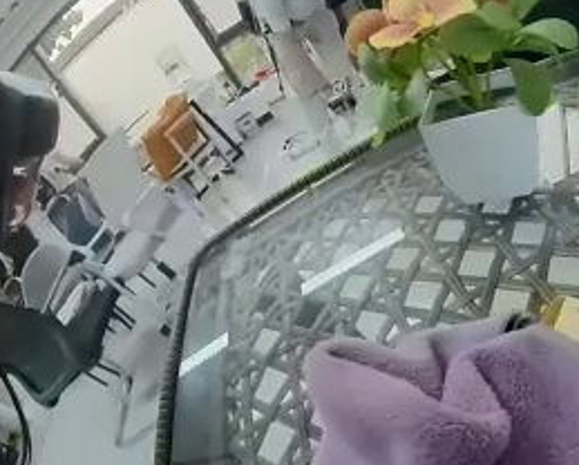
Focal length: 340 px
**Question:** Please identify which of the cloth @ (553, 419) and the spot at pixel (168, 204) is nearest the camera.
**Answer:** the cloth @ (553, 419)

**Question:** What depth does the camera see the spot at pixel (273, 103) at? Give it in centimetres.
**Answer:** approximately 441.4 centimetres

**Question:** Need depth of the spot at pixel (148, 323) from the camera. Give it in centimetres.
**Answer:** approximately 216.2 centimetres

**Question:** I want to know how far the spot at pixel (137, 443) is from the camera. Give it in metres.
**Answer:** approximately 1.462 metres

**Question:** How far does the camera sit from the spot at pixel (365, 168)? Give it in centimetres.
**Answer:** approximately 36.1 centimetres

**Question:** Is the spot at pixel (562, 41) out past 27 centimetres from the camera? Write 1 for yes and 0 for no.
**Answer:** 0

